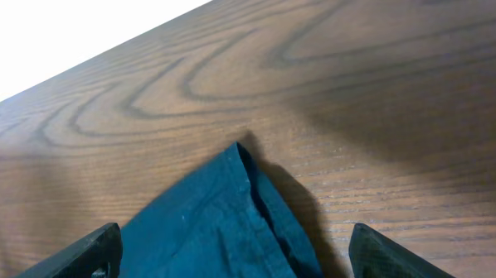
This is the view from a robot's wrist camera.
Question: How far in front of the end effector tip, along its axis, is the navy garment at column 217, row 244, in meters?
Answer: 0.110 m

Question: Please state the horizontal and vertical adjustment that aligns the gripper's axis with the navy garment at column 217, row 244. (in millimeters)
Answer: Left by 16 mm, down by 107 mm

